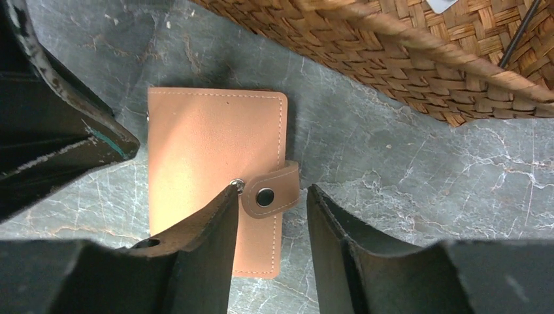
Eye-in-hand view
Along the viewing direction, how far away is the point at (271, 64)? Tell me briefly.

The point at (271, 64) sits about 163 mm away.

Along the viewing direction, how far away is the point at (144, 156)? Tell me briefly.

The point at (144, 156) sits about 173 mm away.

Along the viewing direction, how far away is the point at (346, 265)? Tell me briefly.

The point at (346, 265) sits about 63 mm away.

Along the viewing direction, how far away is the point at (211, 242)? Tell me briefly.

The point at (211, 242) sits about 81 mm away.

